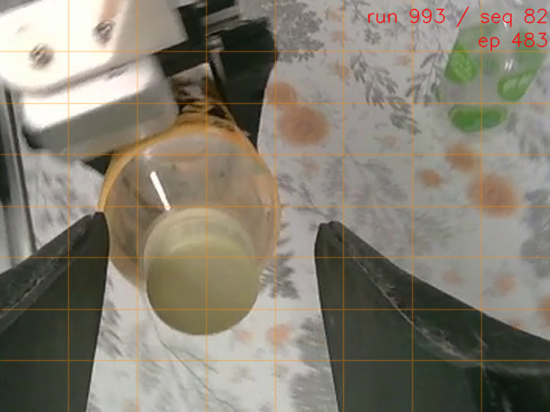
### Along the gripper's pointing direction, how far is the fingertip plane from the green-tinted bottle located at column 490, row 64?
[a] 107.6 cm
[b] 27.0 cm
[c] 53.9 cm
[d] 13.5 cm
b

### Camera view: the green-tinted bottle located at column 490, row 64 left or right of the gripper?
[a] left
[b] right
b

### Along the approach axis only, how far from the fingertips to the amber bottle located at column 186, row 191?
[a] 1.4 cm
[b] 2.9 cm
b

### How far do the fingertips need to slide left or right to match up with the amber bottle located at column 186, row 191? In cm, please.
0.8 cm to the left

